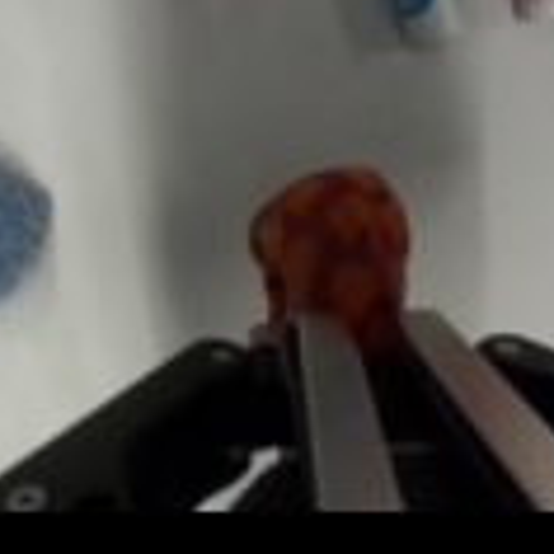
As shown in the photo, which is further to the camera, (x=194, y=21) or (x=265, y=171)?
(x=265, y=171)

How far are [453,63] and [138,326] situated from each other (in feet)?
0.53

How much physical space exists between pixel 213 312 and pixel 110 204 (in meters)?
0.06

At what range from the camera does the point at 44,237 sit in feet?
0.73

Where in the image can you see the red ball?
[330, 237]

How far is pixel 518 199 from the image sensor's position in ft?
0.76

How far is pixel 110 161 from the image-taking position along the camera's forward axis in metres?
0.21

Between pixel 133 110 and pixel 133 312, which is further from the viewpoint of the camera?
pixel 133 312

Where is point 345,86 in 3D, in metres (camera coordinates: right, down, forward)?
(0.025, -0.071, 0.211)

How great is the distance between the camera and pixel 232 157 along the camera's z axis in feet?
0.71

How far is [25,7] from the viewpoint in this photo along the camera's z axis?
0.19 metres

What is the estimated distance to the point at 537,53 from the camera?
0.699 feet

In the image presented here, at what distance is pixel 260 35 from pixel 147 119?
52 millimetres

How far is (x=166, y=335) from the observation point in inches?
9.48

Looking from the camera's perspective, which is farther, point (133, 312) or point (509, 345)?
point (133, 312)

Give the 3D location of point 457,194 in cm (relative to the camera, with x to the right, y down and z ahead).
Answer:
(7.0, -3.3, 23.0)

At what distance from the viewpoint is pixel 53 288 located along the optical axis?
229 mm
